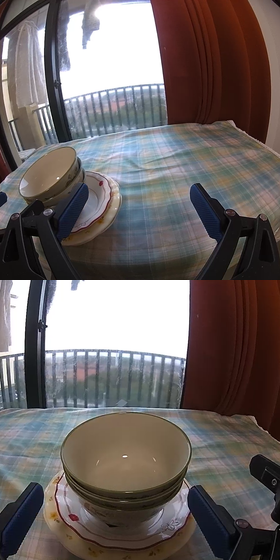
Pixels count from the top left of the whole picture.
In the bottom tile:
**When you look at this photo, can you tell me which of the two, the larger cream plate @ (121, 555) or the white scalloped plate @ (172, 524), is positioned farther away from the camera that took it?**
The white scalloped plate

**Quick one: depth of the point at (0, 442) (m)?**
0.338 meters

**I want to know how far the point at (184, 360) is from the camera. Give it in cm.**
82.1 centimeters

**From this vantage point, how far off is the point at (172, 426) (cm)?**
19.1 centimeters

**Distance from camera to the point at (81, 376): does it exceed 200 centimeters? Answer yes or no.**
No

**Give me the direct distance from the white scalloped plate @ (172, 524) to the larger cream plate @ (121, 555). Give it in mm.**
66 millimeters

